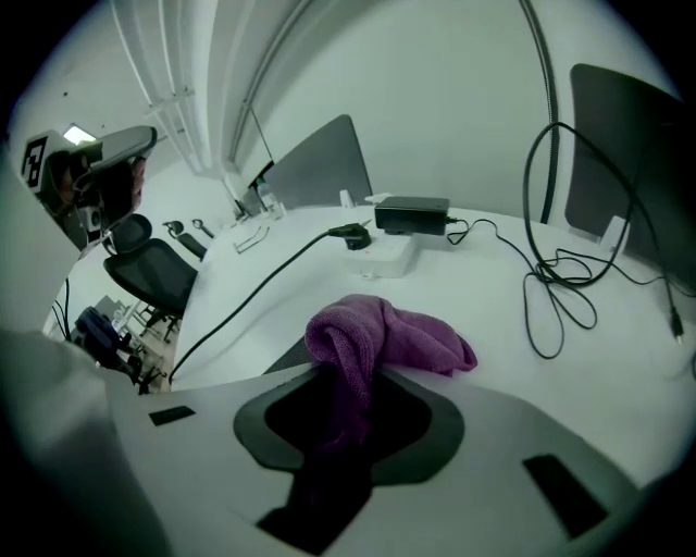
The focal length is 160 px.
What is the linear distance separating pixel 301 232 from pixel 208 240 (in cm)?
288.2

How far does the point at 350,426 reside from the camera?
0.085 meters

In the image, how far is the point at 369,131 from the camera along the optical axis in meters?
0.528

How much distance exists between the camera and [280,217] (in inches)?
30.11

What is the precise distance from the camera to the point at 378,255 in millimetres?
195

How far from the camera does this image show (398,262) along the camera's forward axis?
7.20 inches

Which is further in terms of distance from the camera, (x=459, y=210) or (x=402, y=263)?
(x=459, y=210)

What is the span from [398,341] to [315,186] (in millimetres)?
628

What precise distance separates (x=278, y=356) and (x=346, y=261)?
0.141 meters

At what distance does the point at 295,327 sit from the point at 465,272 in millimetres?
210

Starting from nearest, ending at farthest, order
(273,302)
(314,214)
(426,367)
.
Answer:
(426,367)
(273,302)
(314,214)

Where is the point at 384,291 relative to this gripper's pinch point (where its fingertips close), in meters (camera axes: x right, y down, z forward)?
(0.044, -0.039, 0.082)

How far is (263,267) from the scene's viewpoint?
0.359 m

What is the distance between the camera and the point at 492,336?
109 mm

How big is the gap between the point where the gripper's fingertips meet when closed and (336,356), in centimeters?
1.0

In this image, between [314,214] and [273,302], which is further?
[314,214]

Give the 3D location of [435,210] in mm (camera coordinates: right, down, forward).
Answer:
(93, -76, 165)

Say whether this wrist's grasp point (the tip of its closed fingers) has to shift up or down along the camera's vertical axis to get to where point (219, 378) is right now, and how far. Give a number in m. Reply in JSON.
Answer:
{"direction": "down", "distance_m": 0.069}

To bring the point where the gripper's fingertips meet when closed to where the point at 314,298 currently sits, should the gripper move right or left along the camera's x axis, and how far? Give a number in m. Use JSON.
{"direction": "left", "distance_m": 0.043}

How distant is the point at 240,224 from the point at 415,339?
1.709 m

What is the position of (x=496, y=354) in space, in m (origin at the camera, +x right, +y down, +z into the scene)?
(0.113, 0.059, 0.098)

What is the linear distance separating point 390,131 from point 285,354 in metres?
0.732

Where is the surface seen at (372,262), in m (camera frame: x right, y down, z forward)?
(0.024, -0.019, 0.196)

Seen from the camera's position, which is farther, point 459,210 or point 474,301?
point 459,210

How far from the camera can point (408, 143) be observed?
1.543ft

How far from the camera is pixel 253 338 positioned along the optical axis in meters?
0.188

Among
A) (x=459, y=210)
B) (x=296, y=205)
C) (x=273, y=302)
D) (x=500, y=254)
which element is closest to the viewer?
(x=500, y=254)
